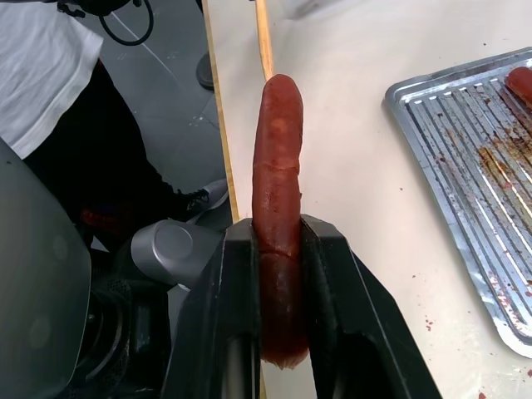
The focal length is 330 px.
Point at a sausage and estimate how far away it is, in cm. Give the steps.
Pixel: (276, 204)
Edges: (253, 222), (299, 221)
Size in the image = √((299 − 253)² + (222 − 221)²) = 46 px
Actual size ≈ 1.2 cm
Depth = focal length × actual size / size in the image = 330 × 1.2 / 46 = 8.6 cm
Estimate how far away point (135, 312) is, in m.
0.341
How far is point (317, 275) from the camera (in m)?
0.068
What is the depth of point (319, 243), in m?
0.073
